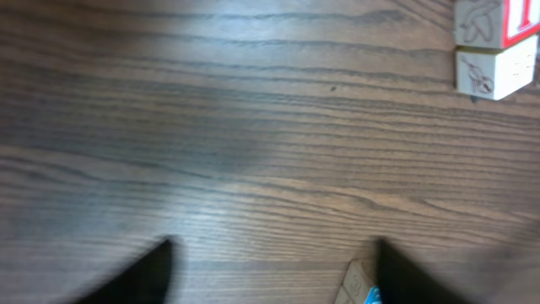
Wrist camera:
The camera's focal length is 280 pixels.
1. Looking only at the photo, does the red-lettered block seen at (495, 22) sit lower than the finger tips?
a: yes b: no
b
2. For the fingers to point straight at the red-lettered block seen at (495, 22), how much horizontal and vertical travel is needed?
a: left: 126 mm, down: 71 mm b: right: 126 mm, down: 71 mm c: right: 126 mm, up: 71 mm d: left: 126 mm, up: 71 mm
c
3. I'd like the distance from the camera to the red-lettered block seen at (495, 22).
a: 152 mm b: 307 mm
a
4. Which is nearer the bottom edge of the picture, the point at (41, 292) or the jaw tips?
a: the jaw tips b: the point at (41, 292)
b
